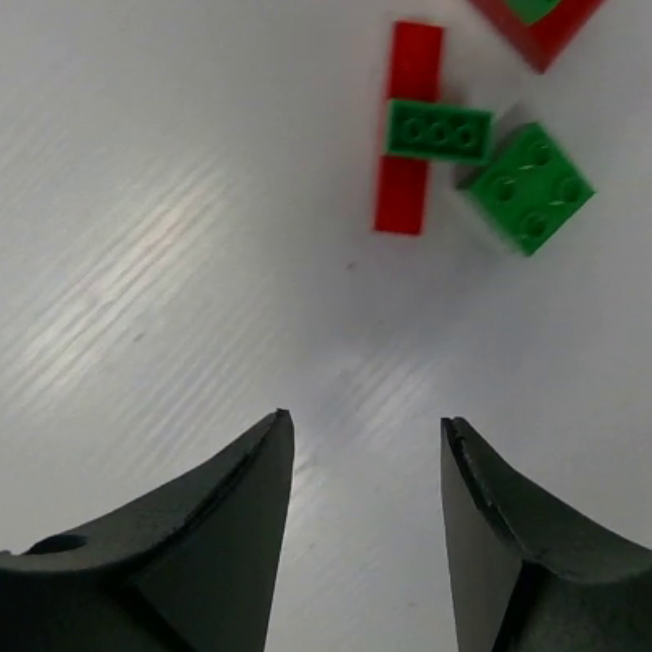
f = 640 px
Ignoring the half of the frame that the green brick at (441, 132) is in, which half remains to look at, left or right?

Left.

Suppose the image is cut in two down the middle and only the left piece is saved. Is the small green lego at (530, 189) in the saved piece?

No.

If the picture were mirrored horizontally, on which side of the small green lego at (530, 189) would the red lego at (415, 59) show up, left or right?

Right.

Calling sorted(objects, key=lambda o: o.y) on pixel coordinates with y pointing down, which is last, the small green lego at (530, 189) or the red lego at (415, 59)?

The small green lego.

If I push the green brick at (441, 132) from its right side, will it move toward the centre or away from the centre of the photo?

Toward the centre.

